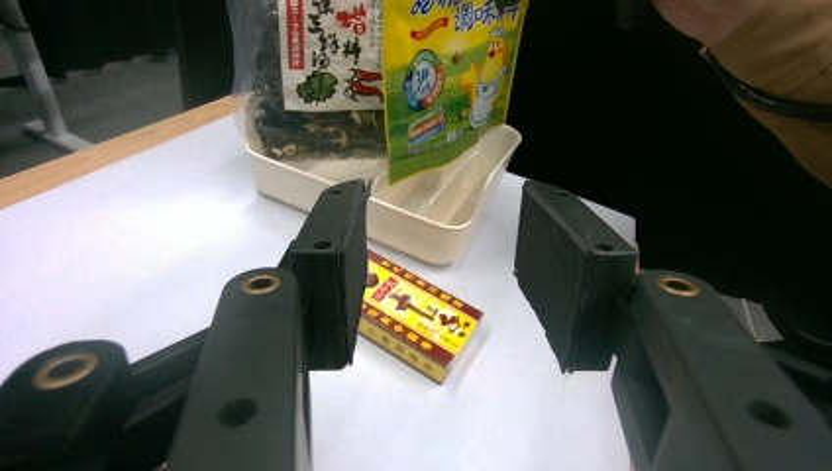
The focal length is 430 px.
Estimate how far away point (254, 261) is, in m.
0.348
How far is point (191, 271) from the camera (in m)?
0.328
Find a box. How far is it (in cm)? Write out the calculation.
Location: (420, 322)
Opposite edges: (388, 353), (429, 281)
Apparent size = √((429 − 388)² + (353 − 281)²) = 83 px
True size ≈ 6.3 cm
Distance = focal length × true size ÷ apparent size = 430 × 6.3 ÷ 83 = 32.6 cm
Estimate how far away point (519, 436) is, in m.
0.267
